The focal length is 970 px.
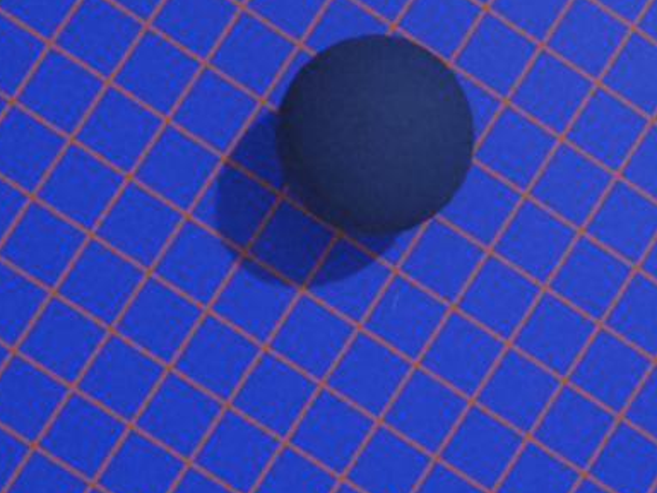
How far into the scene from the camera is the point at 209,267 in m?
0.212

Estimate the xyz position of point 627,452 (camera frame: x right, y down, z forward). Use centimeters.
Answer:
(6.7, 4.6, 21.2)

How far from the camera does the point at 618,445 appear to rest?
212 mm

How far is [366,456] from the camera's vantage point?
0.692 feet

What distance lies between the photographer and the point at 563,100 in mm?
216

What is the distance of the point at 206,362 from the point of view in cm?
21.1

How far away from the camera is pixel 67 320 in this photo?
21.1cm

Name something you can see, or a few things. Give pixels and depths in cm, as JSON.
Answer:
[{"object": "ball", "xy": [375, 136], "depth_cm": 17.5}]

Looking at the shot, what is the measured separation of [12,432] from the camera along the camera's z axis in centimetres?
20.9

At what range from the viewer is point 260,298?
0.212 meters

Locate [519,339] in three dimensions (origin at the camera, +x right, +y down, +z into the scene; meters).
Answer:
(0.042, 0.021, 0.213)
